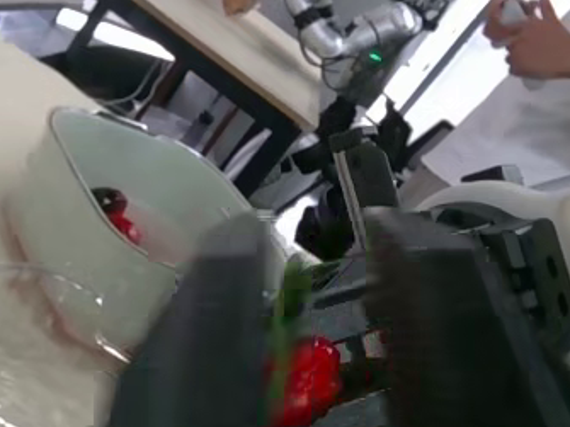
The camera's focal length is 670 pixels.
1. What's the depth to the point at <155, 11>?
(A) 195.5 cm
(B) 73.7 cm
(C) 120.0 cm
C
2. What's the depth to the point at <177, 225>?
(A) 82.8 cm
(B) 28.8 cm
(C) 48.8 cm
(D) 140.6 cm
C
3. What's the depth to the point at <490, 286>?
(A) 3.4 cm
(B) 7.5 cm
B
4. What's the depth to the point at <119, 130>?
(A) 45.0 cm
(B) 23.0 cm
A
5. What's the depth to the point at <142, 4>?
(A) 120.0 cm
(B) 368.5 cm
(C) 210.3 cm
A
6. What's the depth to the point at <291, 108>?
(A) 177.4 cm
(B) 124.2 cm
B
